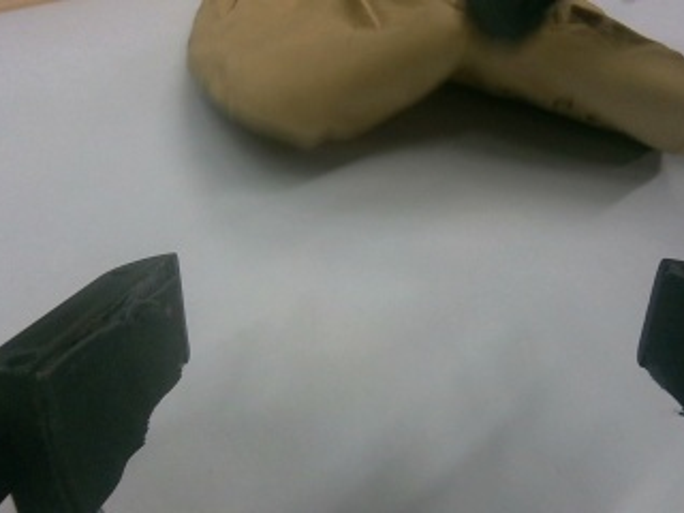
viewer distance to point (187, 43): 31.2 cm
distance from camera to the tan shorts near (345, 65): 22.0 cm
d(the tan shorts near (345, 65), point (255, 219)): 8.4 cm
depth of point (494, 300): 18.5 cm
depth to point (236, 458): 14.8 cm
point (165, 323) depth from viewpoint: 7.8 cm
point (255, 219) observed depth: 21.3 cm
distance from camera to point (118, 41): 31.4 cm
